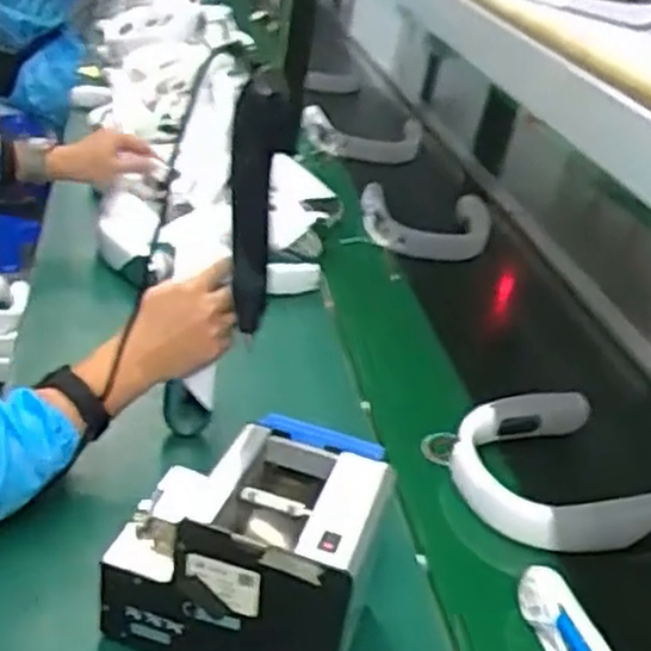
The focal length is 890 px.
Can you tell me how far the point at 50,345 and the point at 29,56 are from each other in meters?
1.647

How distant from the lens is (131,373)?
2.620 feet

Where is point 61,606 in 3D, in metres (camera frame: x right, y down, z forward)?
(-0.206, 0.219, 0.675)

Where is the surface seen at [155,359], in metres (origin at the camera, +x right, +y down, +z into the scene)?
(-0.155, 0.031, 0.806)

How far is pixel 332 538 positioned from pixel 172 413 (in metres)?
0.370

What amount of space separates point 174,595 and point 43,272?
2.231 ft

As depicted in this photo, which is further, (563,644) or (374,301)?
(374,301)

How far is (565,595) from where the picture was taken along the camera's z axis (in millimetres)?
733

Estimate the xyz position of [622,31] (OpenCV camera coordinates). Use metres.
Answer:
(0.213, -0.210, 0.661)

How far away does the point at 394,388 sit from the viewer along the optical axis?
123.7cm

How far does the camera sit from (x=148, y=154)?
4.142 feet

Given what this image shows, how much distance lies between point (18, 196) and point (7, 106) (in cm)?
159.5

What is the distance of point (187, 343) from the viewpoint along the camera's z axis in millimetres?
826

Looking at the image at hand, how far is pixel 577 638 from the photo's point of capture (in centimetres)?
71.3

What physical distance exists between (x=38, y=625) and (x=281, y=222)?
2.820 feet

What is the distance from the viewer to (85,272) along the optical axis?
1.176m

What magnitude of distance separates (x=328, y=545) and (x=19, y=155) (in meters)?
0.828

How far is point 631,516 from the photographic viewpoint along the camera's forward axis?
860 millimetres

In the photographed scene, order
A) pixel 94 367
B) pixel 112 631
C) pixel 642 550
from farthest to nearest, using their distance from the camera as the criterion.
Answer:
pixel 642 550 > pixel 94 367 > pixel 112 631

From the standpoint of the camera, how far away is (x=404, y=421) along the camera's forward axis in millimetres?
1209

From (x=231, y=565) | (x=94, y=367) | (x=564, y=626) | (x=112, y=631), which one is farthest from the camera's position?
(x=94, y=367)

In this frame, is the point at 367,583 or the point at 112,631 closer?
the point at 112,631

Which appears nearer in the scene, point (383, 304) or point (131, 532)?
point (131, 532)
